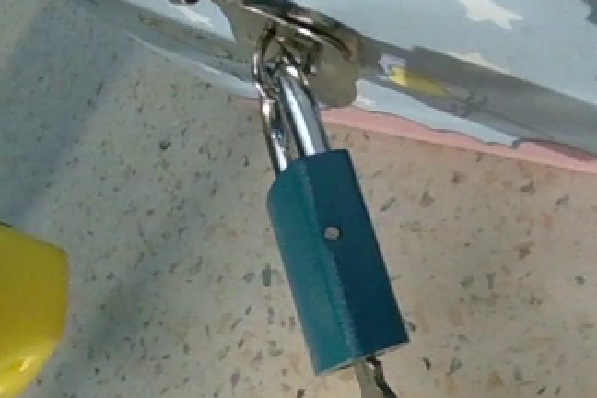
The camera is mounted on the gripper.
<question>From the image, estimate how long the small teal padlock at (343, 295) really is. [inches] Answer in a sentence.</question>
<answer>Taking its longest dimension, the small teal padlock at (343, 295) measures about 1.5 in.</answer>
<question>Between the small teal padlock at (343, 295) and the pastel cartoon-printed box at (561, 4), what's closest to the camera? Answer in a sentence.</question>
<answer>Between the small teal padlock at (343, 295) and the pastel cartoon-printed box at (561, 4), the one that comes first in depth is the pastel cartoon-printed box.</answer>
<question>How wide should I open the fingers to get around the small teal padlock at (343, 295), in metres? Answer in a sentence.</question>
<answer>Width-wise, the small teal padlock at (343, 295) comes in at 0.012 m.</answer>
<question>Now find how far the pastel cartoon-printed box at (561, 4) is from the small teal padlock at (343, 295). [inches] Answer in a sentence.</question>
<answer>Measured point to point, the small teal padlock at (343, 295) and the pastel cartoon-printed box at (561, 4) are 1.6 in apart.</answer>
